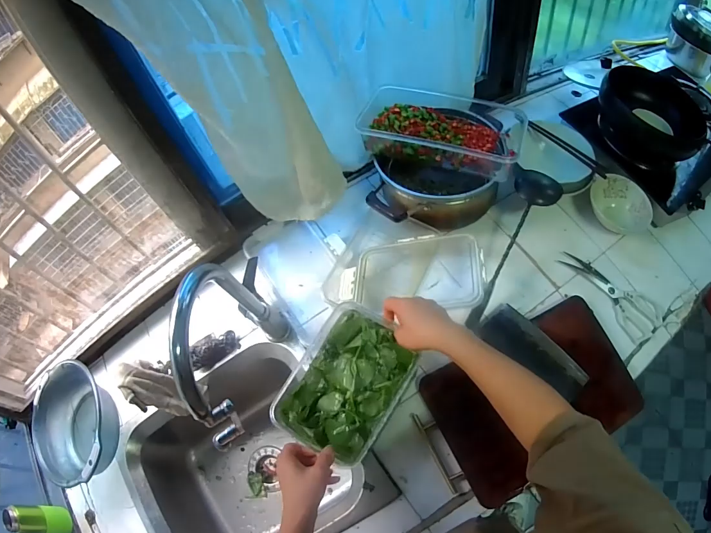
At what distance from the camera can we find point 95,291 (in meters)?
0.639

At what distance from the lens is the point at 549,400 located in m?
0.376

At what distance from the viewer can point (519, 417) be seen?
1.268 ft

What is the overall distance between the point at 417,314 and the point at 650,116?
2.238 ft

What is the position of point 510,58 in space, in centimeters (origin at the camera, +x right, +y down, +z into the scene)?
(35.3, -51.6, 81.1)

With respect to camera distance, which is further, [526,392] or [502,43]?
[502,43]

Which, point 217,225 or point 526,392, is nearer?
point 526,392

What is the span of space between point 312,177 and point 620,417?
633 mm

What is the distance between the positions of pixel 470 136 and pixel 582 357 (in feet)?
1.443

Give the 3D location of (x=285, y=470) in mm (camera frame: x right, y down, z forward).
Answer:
(-94, 251, 444)

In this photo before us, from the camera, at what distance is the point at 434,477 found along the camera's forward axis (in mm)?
555

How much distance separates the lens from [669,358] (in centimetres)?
116.9

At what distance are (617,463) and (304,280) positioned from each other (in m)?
0.635

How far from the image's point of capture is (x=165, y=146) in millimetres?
599

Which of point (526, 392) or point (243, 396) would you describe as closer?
point (526, 392)

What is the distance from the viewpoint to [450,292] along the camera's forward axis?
700 mm

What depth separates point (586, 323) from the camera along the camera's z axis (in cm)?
61.6

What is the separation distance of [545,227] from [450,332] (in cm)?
40.1

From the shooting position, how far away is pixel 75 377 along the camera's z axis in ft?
2.577

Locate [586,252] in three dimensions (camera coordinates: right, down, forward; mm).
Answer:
(453, -38, 691)

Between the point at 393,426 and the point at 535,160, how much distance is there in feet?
1.910
